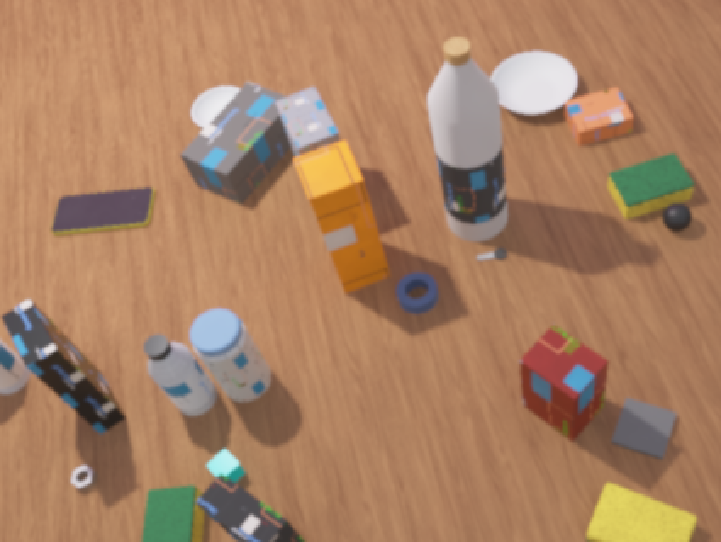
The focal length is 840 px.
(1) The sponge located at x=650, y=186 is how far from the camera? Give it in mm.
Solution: 1153 millimetres
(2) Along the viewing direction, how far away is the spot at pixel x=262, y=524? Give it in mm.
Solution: 847 millimetres
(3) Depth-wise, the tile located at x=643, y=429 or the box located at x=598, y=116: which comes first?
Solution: the tile
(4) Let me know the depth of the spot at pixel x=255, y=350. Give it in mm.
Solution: 1070 millimetres
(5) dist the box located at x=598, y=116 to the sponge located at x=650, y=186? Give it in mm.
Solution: 154 millimetres
